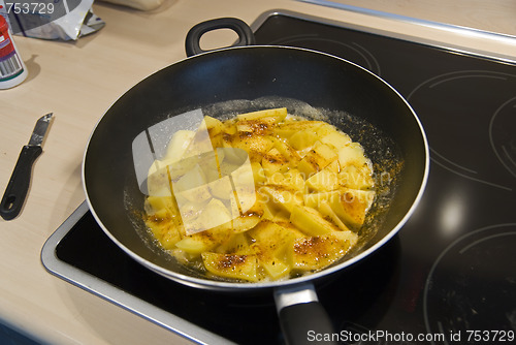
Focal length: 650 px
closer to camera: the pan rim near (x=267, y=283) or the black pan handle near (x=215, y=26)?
The pan rim
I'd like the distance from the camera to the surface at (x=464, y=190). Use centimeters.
Around 68.3 centimeters
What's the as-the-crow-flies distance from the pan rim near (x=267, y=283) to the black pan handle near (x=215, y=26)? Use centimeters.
Around 35.5 centimeters
